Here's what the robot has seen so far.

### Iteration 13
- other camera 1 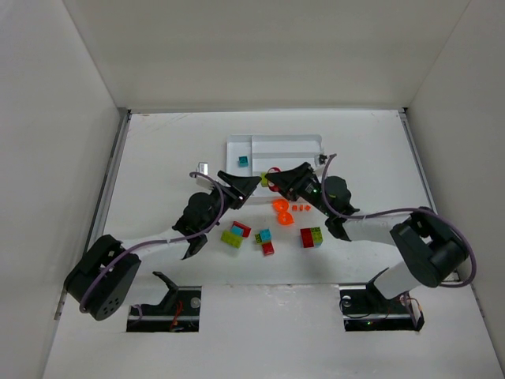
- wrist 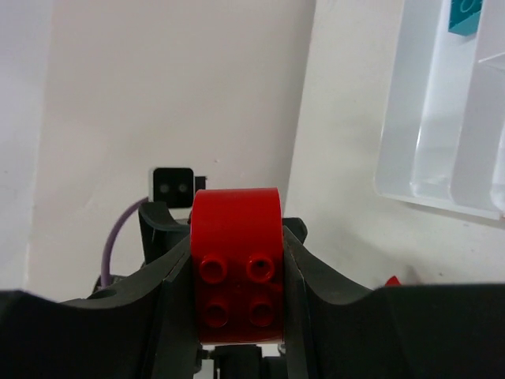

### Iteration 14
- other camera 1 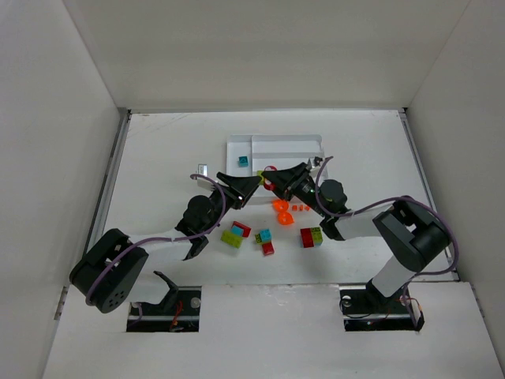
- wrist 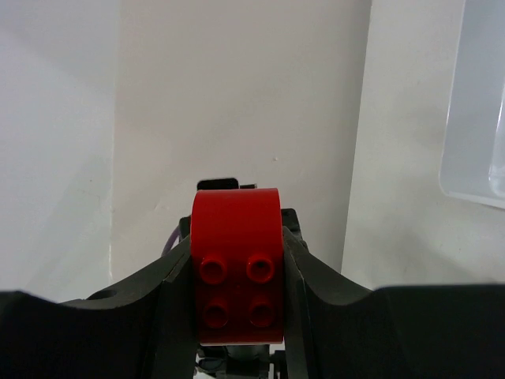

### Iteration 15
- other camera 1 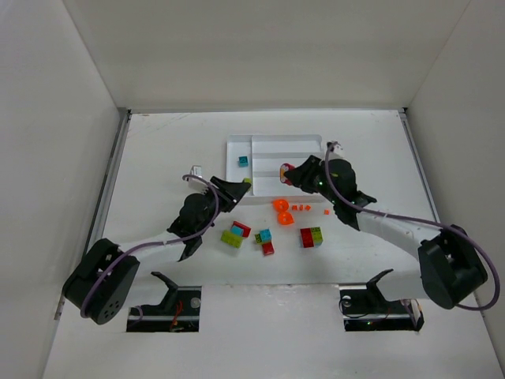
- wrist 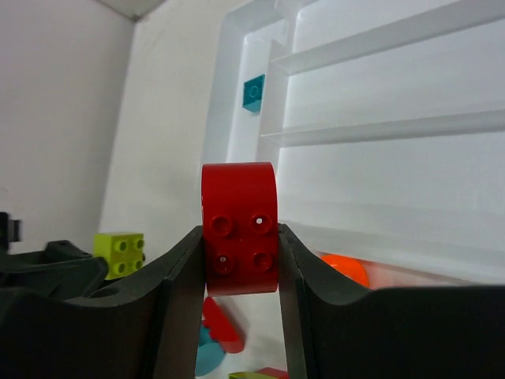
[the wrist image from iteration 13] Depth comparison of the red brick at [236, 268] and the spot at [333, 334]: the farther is the red brick at [236, 268].
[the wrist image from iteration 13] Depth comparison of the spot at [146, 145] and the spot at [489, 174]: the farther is the spot at [146, 145].
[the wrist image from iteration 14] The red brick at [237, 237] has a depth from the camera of 0.11 m.
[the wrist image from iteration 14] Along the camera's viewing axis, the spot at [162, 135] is 0.72 m out.
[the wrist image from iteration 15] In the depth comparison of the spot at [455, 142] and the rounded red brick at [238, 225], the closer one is the rounded red brick at [238, 225].
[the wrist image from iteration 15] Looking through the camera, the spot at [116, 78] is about 0.75 m away.
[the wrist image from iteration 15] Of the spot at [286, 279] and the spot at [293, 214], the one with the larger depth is the spot at [293, 214].
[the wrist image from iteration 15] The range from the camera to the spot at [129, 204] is 0.58 m.
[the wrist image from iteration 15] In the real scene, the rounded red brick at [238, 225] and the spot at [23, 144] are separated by 0.69 m, point to point.
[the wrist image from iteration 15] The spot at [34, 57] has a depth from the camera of 0.63 m.
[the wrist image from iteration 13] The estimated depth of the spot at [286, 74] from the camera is 0.75 m.
